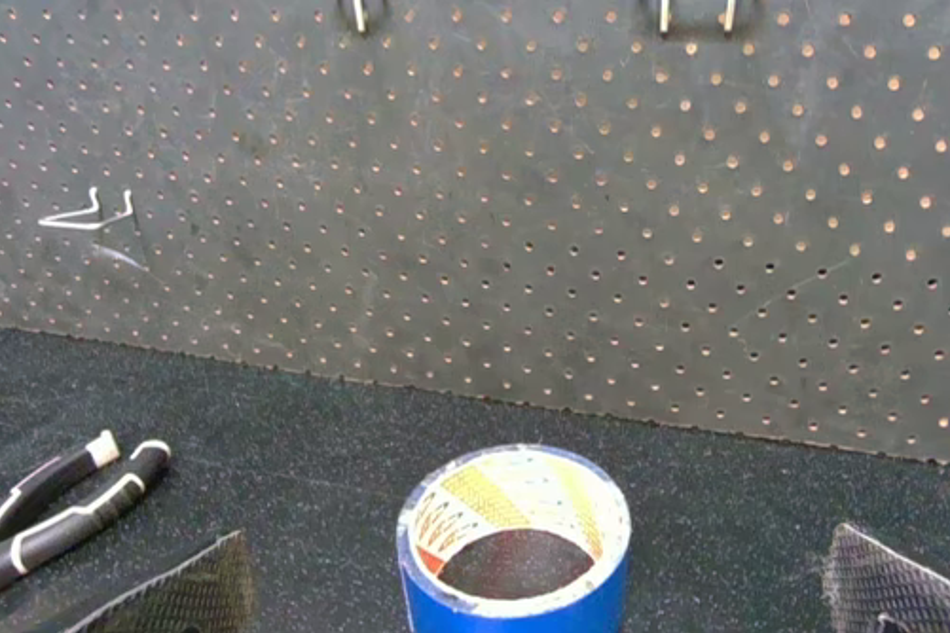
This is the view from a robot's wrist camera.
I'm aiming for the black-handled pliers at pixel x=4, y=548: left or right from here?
Left

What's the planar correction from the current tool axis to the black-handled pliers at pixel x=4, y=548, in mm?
247 mm to the left, 141 mm down

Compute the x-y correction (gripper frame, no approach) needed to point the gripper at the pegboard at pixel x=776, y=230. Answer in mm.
114 mm to the right, 22 mm down

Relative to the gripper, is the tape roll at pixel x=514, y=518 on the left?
Yes

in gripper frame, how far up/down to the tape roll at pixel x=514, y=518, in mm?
138 mm down

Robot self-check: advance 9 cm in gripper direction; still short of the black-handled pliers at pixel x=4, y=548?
Yes

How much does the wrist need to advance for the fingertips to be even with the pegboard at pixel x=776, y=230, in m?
0.230 m

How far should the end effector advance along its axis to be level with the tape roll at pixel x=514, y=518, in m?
0.149 m

